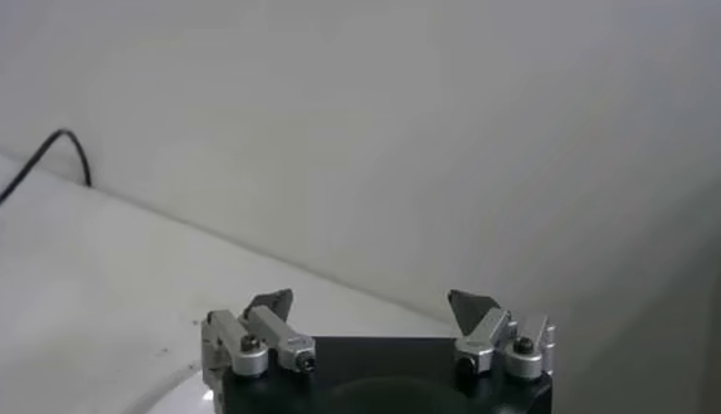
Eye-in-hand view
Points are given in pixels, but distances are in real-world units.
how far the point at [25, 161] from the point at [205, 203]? ~246 mm.
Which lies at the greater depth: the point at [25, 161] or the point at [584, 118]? The point at [25, 161].
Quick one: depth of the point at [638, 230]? ~530 mm.
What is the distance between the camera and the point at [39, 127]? ~531 mm.
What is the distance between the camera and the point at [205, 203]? ~558 mm.
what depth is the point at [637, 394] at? ~653 mm.
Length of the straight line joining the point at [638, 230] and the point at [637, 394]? ~300 mm.
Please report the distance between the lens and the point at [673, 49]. ~431 mm.
